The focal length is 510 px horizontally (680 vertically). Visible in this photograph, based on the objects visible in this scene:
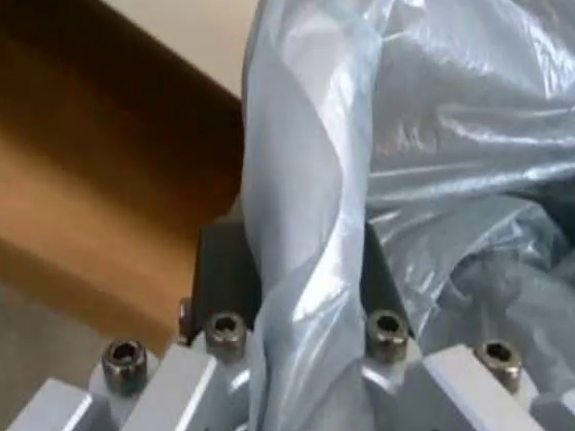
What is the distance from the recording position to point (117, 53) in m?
0.599

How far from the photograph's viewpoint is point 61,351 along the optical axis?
0.461 meters

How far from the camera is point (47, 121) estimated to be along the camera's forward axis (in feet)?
1.595

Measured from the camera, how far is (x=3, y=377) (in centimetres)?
41.9

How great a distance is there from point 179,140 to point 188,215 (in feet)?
0.273

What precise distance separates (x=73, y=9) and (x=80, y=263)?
0.267 metres

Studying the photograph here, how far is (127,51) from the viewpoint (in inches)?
24.12

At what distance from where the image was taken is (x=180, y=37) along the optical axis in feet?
0.983

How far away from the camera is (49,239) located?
0.434 meters

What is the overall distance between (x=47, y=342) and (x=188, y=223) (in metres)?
0.172

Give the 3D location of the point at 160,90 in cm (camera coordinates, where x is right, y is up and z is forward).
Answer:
(-15.9, 11.7, 61.9)

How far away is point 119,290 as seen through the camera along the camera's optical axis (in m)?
0.457

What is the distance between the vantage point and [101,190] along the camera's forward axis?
0.493 meters

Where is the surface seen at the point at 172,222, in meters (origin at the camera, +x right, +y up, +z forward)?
(-0.124, -0.006, 0.534)

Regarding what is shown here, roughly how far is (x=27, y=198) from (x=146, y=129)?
0.167 meters

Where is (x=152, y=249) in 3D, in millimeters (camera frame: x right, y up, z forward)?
(-137, -26, 502)

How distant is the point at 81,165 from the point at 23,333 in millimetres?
133
